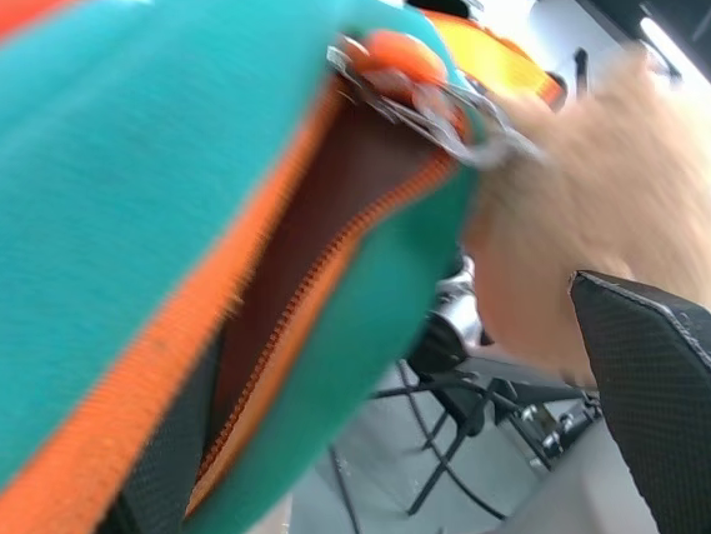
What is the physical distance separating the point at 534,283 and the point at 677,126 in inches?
1.73

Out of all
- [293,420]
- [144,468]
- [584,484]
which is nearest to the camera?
[144,468]

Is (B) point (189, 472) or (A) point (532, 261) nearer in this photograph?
(B) point (189, 472)

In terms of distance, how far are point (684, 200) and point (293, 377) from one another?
3.43 inches

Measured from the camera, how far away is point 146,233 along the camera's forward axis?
0.202 ft

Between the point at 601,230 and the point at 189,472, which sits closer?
the point at 189,472

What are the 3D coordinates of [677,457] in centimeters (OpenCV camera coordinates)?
(4.4, 2.6, 6.6)

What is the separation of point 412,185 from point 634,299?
4.2 centimetres

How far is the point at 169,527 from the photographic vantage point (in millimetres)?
66

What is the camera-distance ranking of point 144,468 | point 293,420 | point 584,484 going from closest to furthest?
point 144,468 < point 293,420 < point 584,484

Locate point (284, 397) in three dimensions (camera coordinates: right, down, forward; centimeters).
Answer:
(-1.2, 2.3, 8.5)

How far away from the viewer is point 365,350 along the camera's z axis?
9.8 centimetres

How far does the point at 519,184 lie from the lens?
103mm

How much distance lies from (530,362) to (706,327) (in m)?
0.057

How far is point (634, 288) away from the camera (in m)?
0.082

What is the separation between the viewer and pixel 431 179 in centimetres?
9.5

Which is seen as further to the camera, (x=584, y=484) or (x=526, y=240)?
(x=584, y=484)

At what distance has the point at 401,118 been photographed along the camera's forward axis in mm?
94

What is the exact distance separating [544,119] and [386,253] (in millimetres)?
45

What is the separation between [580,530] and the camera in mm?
256

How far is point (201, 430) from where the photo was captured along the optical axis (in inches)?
2.79

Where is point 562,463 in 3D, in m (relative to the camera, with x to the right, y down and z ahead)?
(0.133, 0.126, 0.312)
